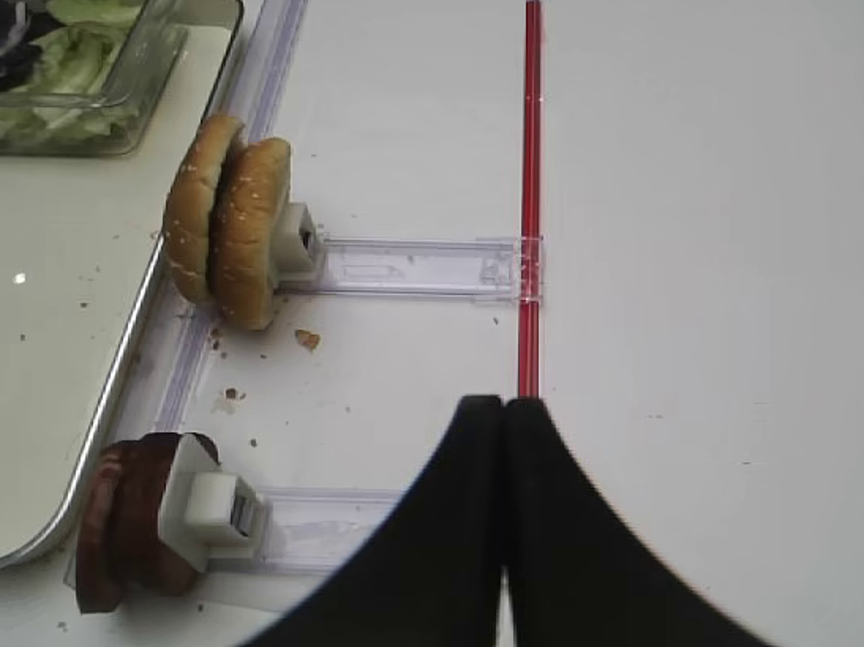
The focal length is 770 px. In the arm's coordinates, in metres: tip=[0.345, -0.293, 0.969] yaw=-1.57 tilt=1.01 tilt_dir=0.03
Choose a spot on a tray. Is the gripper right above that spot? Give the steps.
Tray: at (78, 221)
Going straight down, the gripper lands at: (521, 642)
Error right in the image ≈ -0.232 m
Error up in the image ≈ 0.199 m
Image right, in the arm's axes = (cos(yaw), sin(yaw)) = (cos(-1.57), sin(-1.57)) = (0.001, -1.000)
Image up, in the arm's axes = (-sin(yaw), cos(yaw)) = (1.000, 0.001)
Move = error right × image right + error up × image up = -0.232 × (0.001, -1.000) + 0.199 × (1.000, 0.001) = (0.199, 0.232) m
New position = tip + move = (0.345, -0.293) + (0.199, 0.232) = (0.544, -0.061) m
Distance to move = √(0.199² + 0.232²) = 0.306 m
Lined up (within 0.02 m)? 0.306 ≥ 0.02, so no
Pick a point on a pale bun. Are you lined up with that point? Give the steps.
Pale bun: at (253, 198)
Going straight down, the gripper lands at: (521, 642)
Error right in the image ≈ -0.112 m
Error up in the image ≈ 0.158 m
Image right, in the arm's axes = (cos(yaw), sin(yaw)) = (cos(-1.57), sin(-1.57)) = (0.001, -1.000)
Image up, in the arm's axes = (-sin(yaw), cos(yaw)) = (1.000, 0.001)
Move = error right × image right + error up × image up = -0.112 × (0.001, -1.000) + 0.158 × (1.000, 0.001) = (0.158, 0.112) m
New position = tip + move = (0.345, -0.293) + (0.158, 0.112) = (0.503, -0.181) m
Distance to move = √(0.158² + 0.112²) = 0.194 m
Lined up (within 0.02 m)? 0.194 ≥ 0.02, so no
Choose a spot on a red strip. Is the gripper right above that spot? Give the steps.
Red strip: at (534, 8)
Going straight down, the gripper lands at: (521, 642)
Error right in the image ≈ 0.012 m
Error up in the image ≈ 0.384 m
Image right, in the arm's axes = (cos(yaw), sin(yaw)) = (cos(-1.57), sin(-1.57)) = (0.001, -1.000)
Image up, in the arm's axes = (-sin(yaw), cos(yaw)) = (1.000, 0.001)
Move = error right × image right + error up × image up = 0.012 × (0.001, -1.000) + 0.384 × (1.000, 0.001) = (0.384, -0.012) m
New position = tip + move = (0.345, -0.293) + (0.384, -0.012) = (0.729, -0.305) m
Distance to move = √(0.384² + (-0.012)²) = 0.384 m
Lined up (within 0.02 m)? 0.384 ≥ 0.02, so no
